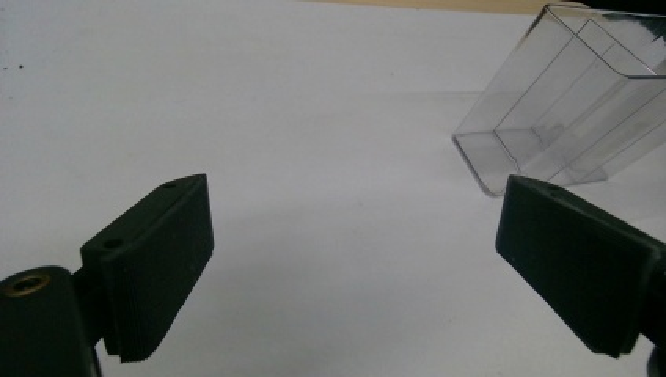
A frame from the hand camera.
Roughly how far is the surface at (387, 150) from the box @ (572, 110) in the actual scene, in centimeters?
About 10.7 cm.
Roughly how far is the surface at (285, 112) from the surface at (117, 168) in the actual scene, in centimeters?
About 10.7 cm.
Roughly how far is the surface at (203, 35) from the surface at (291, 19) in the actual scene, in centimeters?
About 8.2 cm.
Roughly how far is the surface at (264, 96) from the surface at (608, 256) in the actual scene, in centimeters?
About 21.5 cm.
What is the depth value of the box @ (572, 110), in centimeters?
Estimated at 17.8 cm.
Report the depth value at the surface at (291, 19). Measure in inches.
About 11.9 in from the camera.
